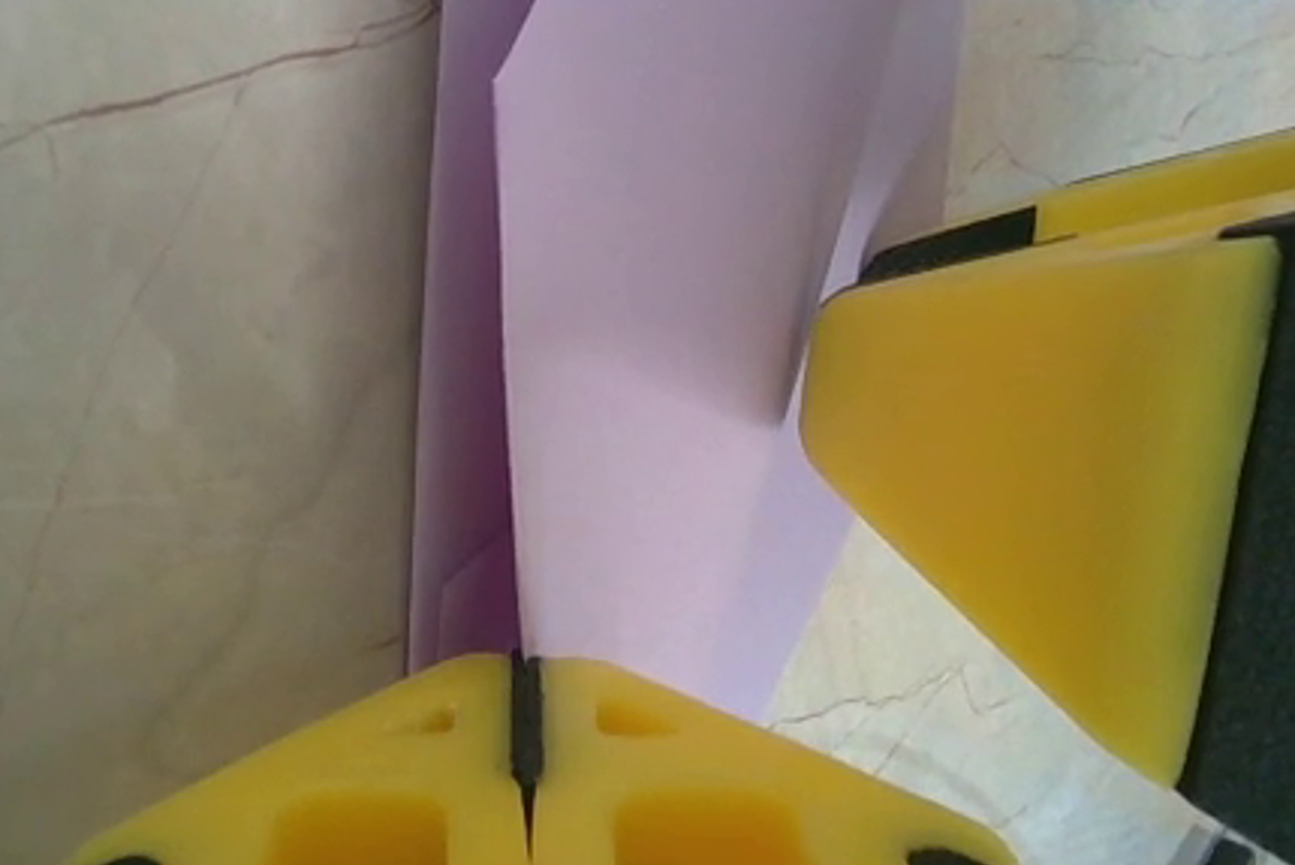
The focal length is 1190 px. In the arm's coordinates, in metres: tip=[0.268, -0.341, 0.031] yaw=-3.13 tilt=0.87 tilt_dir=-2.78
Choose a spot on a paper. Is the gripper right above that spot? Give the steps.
Paper: pixel (700, 70)
Going straight down, the gripper lands at: (424, 675)
Error right in the picture ≈ 0.037 m
Error up in the picture ≈ 0.050 m
Picture right, in the arm's axes = (cos(yaw), sin(yaw)) = (cos(-3.13), sin(-3.13)) = (-1.000, -0.012)
Picture up, in the arm's axes = (-sin(yaw), cos(yaw)) = (0.012, -1.000)
Move = error right · picture right + error up · picture up = 0.037 · (-1.000, -0.012) + 0.050 · (0.012, -1.000) = (-0.036, -0.050) m
Goal = tip + move = (0.268, -0.341) + (-0.036, -0.050) = (0.232, -0.391) m
Length of the move = √((-0.036)² + (-0.050)²) = 0.062 m
Lined up (within 0.02 m)? 0.062 ≥ 0.02, so no
